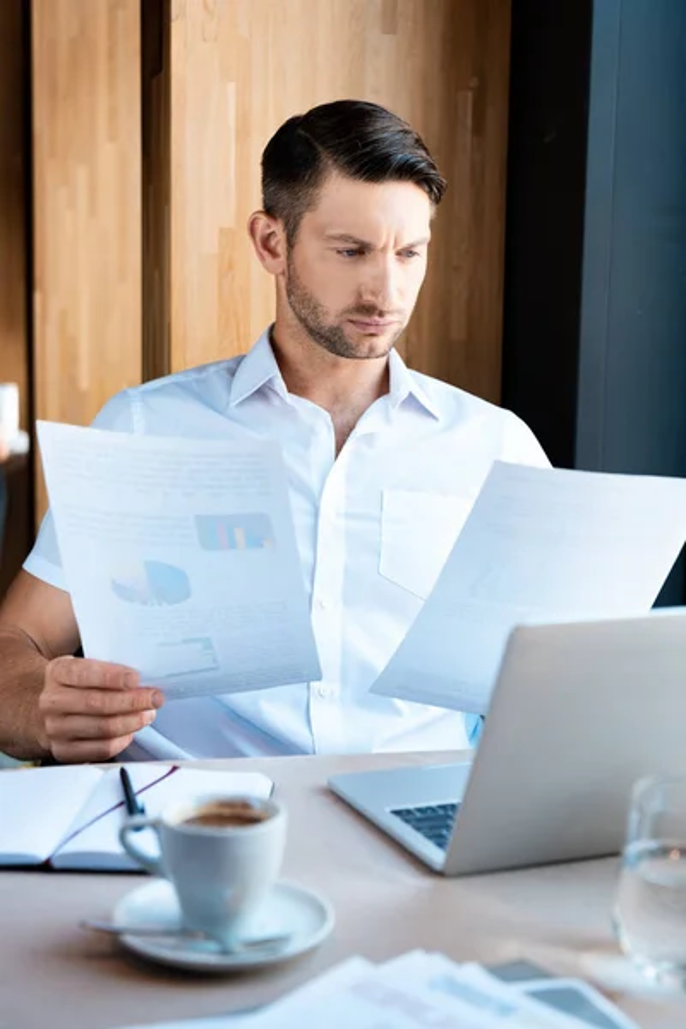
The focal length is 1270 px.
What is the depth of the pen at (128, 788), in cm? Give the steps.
Edges: (121, 766), (136, 815)
Actual size parallel to the image plane ≈ 4.4 cm
Size in pixels = sqrt((136 - 121)^2 + (815 - 766)^2) = 51 px
Distance = focal length * actual size / size in pixels = 1270 * 4.4 / 51 = 109.6 cm
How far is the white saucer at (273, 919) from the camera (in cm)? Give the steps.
Edges: (112, 920), (334, 924)
Actual size parallel to the image plane ≈ 14.8 cm
Size in pixels = sqrt((334 - 112)^2 + (924 - 920)^2) = 222 px
Distance = focal length * actual size / size in pixels = 1270 * 14.8 / 222 = 84.7 cm
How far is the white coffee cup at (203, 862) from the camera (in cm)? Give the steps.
Edges: (119, 839), (286, 839)
Actual size parallel to the image plane ≈ 10.6 cm
Size in pixels = 286 - 119 = 167 px
Distance = focal length * actual size / size in pixels = 1270 * 10.6 / 167 = 80.6 cm
